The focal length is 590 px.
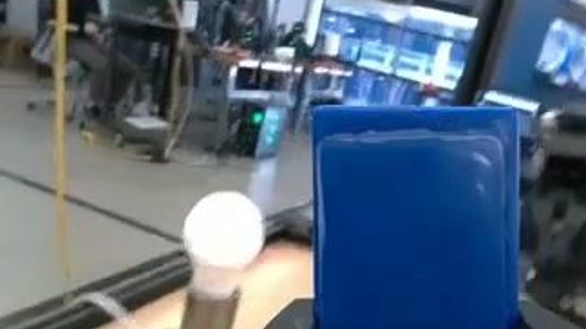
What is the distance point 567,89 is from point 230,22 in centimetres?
403.2

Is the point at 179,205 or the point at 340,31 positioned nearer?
the point at 179,205

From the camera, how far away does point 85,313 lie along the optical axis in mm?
512

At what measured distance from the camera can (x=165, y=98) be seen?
4.296 meters

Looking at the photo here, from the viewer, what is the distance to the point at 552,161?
564 millimetres

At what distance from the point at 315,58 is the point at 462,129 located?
5145 millimetres

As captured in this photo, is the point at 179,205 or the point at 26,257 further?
the point at 179,205

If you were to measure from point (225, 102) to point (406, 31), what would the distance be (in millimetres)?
1646

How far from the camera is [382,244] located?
0.095 meters

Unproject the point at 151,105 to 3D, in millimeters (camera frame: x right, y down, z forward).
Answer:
(-992, -407, 4349)

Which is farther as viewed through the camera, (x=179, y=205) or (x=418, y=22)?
(x=418, y=22)

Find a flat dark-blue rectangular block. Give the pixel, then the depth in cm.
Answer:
(418, 281), 9.4 cm

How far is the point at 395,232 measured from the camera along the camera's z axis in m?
0.095

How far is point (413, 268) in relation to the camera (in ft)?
0.309

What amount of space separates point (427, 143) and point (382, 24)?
5.146m

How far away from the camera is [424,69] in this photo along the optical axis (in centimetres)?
502.6

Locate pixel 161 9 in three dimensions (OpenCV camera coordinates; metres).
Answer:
(-0.853, -1.016, 4.109)

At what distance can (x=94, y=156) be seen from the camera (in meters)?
4.073
